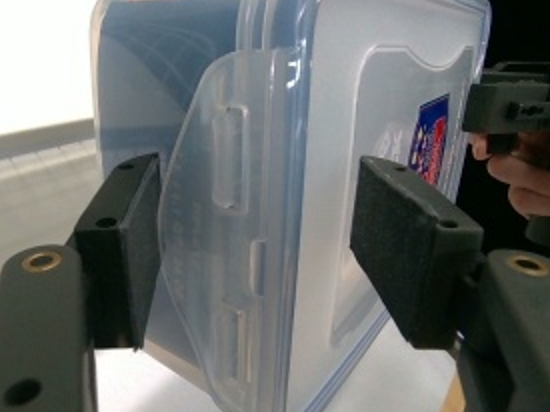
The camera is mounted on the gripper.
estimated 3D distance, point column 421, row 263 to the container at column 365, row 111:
8 centimetres
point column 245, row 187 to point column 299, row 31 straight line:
4 centimetres
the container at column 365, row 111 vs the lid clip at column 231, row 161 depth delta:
4 centimetres
